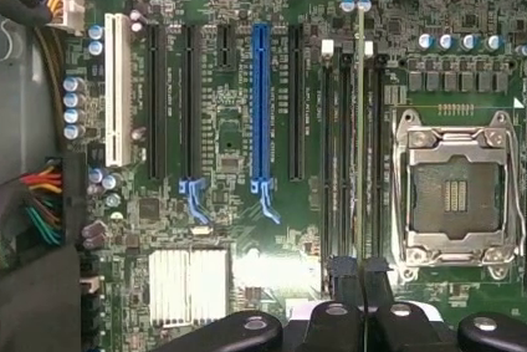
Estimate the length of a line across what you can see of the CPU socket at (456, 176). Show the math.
Physical size ≈ 8.4 cm
Edge pixels: (456, 128), (458, 266)
Apparent size = √((458 − 456)² + (266 − 128)²) = 138 px
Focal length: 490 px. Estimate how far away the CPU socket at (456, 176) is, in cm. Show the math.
Distance = focal length × physical size / apparent size = 490 × 8.4 / 138 = 29.8 cm
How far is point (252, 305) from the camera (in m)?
0.297
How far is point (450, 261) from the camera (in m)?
0.296
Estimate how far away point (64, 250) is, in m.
0.254
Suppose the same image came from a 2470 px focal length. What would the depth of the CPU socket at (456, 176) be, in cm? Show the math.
Distance = focal length × physical size / apparent size = 2470 × 8.4 / 138 = 150.3 cm
